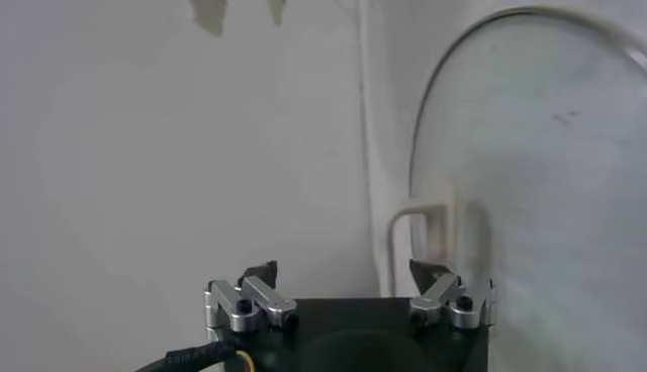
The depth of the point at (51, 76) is 0.545 m.
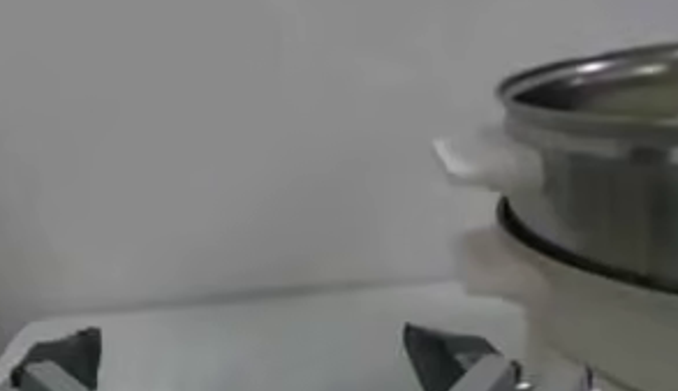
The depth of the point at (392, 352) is 0.628 m.
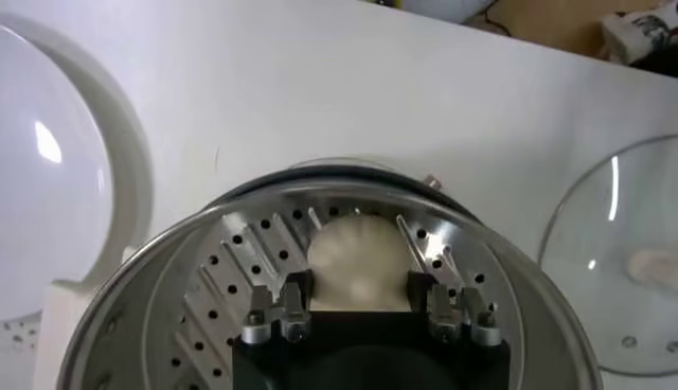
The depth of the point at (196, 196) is 0.379 m.
